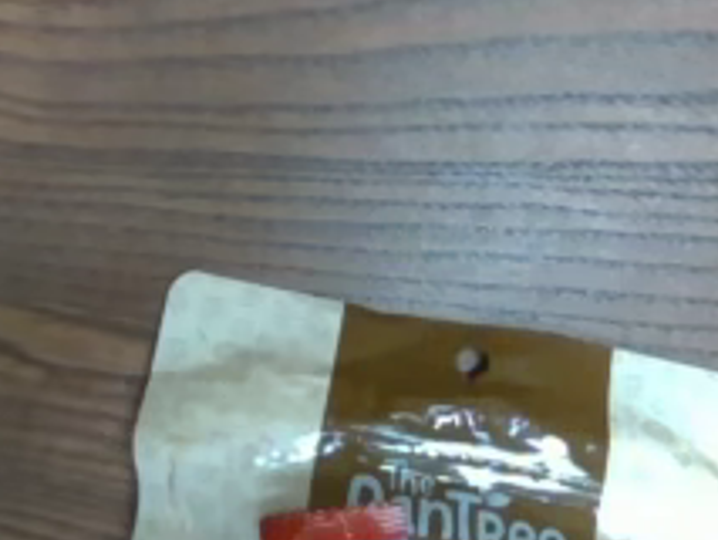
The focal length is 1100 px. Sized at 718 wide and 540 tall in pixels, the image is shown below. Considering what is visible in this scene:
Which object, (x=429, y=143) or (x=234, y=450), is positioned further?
(x=429, y=143)

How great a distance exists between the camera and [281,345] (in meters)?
0.271

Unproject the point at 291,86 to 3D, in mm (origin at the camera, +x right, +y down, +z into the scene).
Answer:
(-17, -46, 278)

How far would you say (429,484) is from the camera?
0.258 metres

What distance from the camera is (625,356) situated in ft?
0.923

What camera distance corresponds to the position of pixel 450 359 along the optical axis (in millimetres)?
272

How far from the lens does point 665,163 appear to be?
28.3 centimetres

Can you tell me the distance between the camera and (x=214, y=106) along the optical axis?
0.277 metres

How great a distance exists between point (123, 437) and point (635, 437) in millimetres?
128

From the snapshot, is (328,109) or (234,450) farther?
(328,109)

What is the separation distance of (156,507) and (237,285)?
59 millimetres

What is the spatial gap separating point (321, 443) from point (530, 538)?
0.177 ft

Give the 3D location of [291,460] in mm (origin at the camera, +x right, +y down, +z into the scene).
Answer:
(-16, 45, 256)

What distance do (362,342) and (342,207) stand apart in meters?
0.035

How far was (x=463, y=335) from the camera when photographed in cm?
27.7

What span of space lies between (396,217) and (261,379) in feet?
0.176

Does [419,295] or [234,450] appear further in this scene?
[419,295]

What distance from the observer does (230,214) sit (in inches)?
10.89

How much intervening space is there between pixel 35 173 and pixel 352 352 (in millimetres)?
91

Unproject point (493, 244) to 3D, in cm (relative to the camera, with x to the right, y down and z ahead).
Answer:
(3.4, -0.6, 28.1)

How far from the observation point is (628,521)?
0.263m
